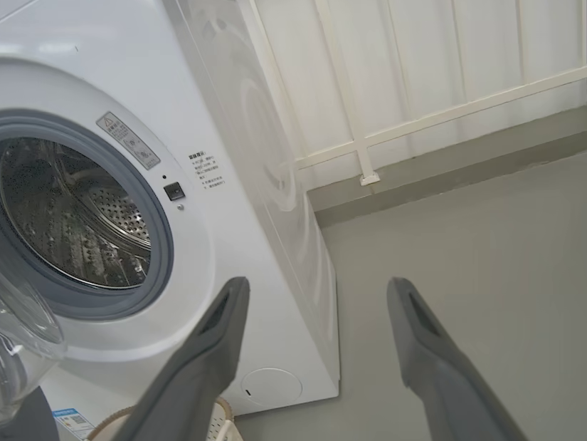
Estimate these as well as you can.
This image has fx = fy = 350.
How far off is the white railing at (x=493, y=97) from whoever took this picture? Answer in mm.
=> 1116 mm
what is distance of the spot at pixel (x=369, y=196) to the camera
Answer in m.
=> 1.199 m
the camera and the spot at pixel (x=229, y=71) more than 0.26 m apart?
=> Yes
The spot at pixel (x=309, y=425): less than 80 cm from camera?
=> Yes
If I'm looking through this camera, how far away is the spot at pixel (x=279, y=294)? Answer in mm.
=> 500 mm
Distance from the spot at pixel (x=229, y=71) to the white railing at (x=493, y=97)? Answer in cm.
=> 97.2 cm
